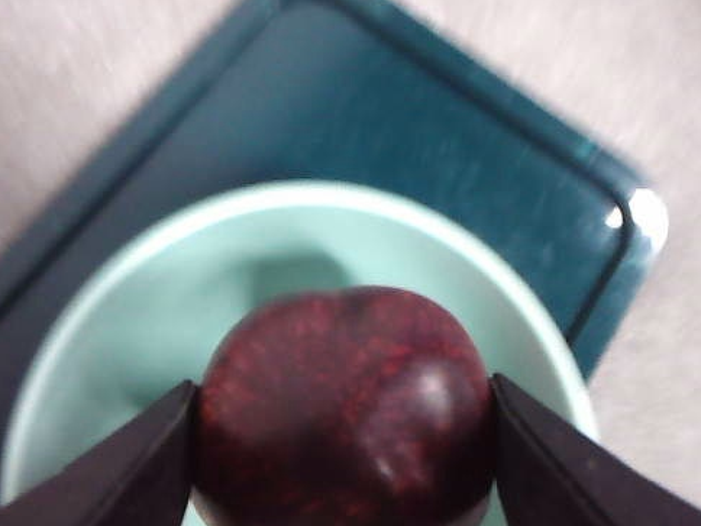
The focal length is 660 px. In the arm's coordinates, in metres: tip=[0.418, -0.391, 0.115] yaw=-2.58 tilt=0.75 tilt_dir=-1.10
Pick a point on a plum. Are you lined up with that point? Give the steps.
Plum: at (346, 448)
Where the gripper would land if lowered vertically: (350, 396)
Gap right in the image ≈ -0.002 m
Gap up in the image ≈ -0.011 m
Image right, in the arm's axes = (cos(yaw), sin(yaw)) = (cos(-2.58), sin(-2.58)) = (-0.846, -0.533)
Image up, in the arm's axes = (-sin(yaw), cos(yaw)) = (0.533, -0.846)
Move = gap right × image right + gap up × image up = -0.002 × (-0.846, -0.533) + (-0.011) × (0.533, -0.846) = (-0.004, 0.010) m
Goal = tip + move = (0.418, -0.391) + (-0.004, 0.010) = (0.414, -0.381) m
Length of the move = √((-0.004)² + 0.010²) = 0.011 m
Lined up (within 0.02 m)? 0.011 < 0.02, so yes
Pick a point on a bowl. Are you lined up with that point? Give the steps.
Bowl: at (161, 296)
Where the gripper would land if lowered vertically: (350, 396)
Gap right in the image ≈ -0.043 m
Gap up in the image ≈ 0.028 m
Image right, in the arm's axes = (cos(yaw), sin(yaw)) = (cos(-2.58), sin(-2.58)) = (-0.846, -0.533)
Image up, in the arm's axes = (-sin(yaw), cos(yaw)) = (0.533, -0.846)
Move = gap right × image right + gap up × image up = -0.043 × (-0.846, -0.533) + 0.028 × (0.533, -0.846) = (0.051, -0.001) m
Goal = tip + move = (0.418, -0.391) + (0.051, -0.001) = (0.469, -0.392) m
Length of the move = √(0.051² + (-0.001)²) = 0.051 m
Lined up (within 0.02 m)? 0.051 ≥ 0.02, so no
